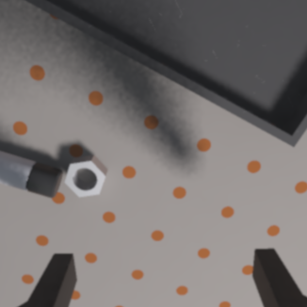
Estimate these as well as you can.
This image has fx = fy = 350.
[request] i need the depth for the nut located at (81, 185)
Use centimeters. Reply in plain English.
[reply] The nut located at (81, 185) is at a depth of 19.2cm.
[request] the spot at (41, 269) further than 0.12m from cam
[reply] yes
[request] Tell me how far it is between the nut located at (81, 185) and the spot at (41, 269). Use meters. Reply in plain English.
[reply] In the real scene, the nut located at (81, 185) and the spot at (41, 269) are separated by 0.067m, point to point.
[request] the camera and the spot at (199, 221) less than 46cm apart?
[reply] yes
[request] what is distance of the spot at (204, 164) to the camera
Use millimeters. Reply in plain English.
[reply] The distance from the camera to the spot at (204, 164) is 193mm.
